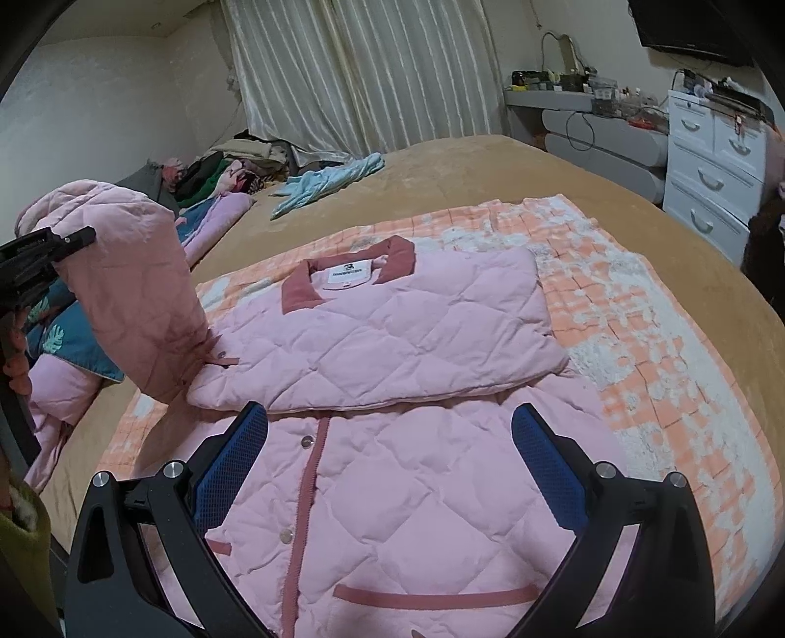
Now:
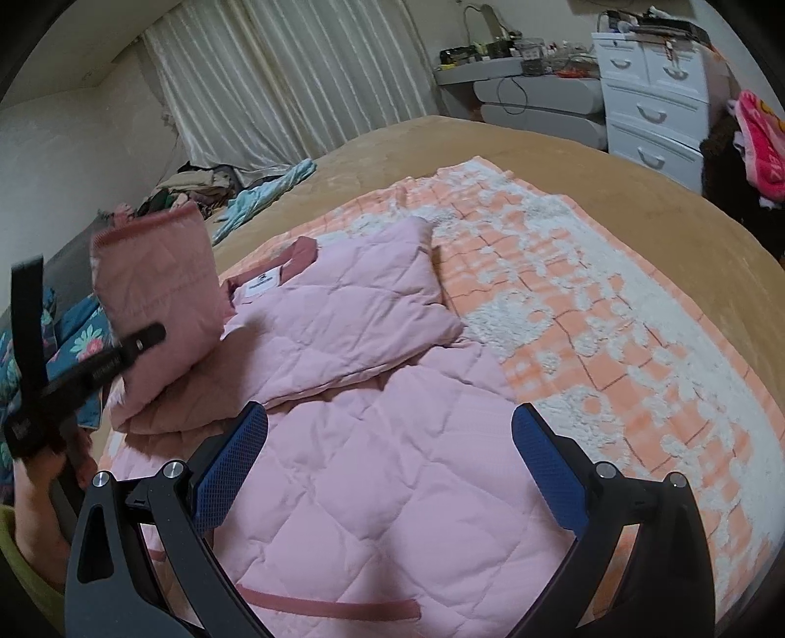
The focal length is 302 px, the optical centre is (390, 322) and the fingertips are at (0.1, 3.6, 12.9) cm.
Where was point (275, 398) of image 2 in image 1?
[395, 399]
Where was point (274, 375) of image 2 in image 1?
[391, 375]
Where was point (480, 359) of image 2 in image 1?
[585, 390]
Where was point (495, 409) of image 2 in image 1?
[599, 432]
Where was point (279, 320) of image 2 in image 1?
[392, 320]
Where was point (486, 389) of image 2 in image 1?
[593, 416]
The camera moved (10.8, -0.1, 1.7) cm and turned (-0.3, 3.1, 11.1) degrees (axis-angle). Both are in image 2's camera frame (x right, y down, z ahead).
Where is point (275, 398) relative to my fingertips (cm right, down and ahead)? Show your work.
Same point in image 1: (395, 399)
Lens distortion: too large to triangulate
Depth by eye ≈ 25.6 cm
Right of the camera ≈ -10.5 cm
Down from the camera ≈ 7.0 cm
From the fingertips = (right, down, depth) - fingertips = (-10.5, 7.0, 25.6) - (0.1, 3.6, 12.9) = (-10.6, 3.4, 12.7) cm
Is that point where the fingertips would close? no
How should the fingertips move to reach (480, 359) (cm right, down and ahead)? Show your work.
Same point in image 1: (585, 390)
Lens distortion: too large to triangulate
Depth by eye ≈ 22.2 cm
Right of the camera ≈ 6.8 cm
Down from the camera ≈ 2.8 cm
From the fingertips = (right, down, depth) - fingertips = (6.8, 2.8, 22.2) - (0.1, 3.6, 12.9) = (6.7, -0.8, 9.3) cm
Is that point where the fingertips would close? no
